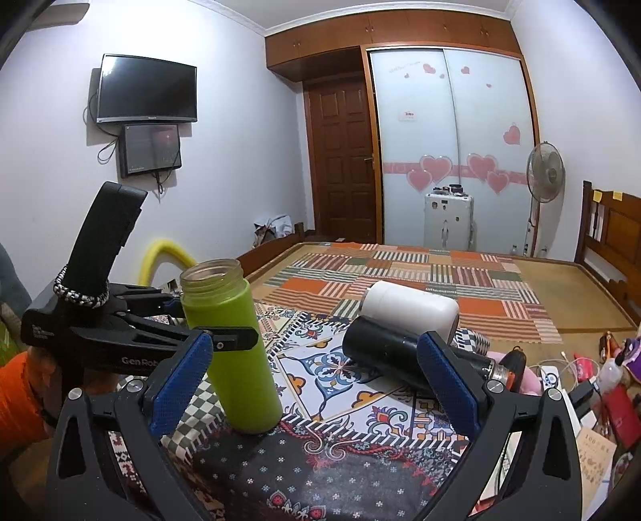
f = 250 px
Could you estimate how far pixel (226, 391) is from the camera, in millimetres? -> 196mm
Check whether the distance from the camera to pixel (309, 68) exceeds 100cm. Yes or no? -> yes
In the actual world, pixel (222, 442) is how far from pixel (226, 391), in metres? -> 0.076m
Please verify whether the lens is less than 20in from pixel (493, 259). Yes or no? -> no
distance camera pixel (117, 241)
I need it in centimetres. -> 10.0cm
